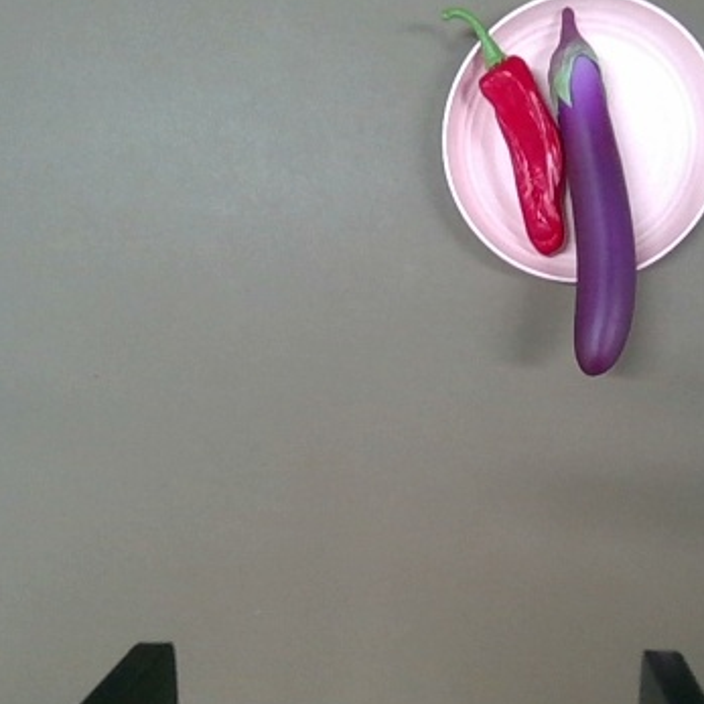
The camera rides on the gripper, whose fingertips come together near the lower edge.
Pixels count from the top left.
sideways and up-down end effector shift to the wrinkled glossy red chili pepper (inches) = right 2.2 / up 8.5
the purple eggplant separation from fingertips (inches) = 17.0
